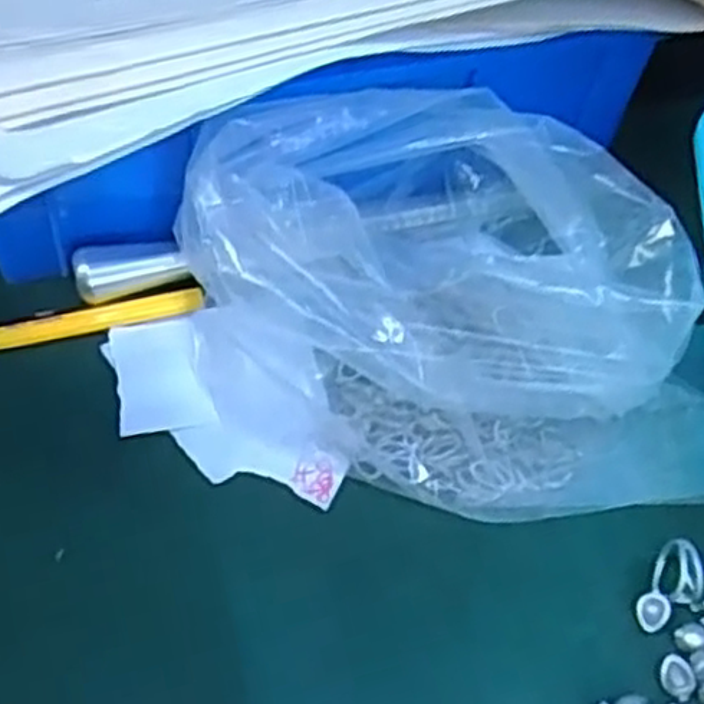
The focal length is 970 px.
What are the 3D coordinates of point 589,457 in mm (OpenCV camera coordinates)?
(85, 38, 350)

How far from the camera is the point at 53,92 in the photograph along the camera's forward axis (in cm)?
29.6

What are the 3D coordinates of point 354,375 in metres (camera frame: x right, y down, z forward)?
(0.001, 0.009, 0.349)

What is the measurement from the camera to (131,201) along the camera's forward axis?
1.298ft

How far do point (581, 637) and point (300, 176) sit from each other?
7.29 inches

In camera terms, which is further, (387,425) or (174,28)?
(387,425)

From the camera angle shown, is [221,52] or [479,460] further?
[479,460]

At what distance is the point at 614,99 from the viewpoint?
16.03 inches

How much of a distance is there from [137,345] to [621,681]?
0.210 meters

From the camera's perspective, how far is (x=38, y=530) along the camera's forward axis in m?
0.318

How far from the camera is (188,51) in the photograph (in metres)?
0.302

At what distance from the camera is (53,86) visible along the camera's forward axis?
11.62 inches

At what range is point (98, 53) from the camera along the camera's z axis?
297 millimetres

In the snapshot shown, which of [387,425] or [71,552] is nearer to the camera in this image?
[71,552]

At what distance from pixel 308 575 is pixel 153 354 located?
0.350 feet

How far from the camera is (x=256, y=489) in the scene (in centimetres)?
33.8

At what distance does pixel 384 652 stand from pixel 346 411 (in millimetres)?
87

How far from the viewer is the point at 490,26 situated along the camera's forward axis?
33.0 cm

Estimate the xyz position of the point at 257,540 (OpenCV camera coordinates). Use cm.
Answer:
(-3.2, 6.5, 32.7)

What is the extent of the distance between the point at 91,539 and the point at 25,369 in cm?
7.8

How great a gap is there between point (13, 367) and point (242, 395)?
0.295 feet
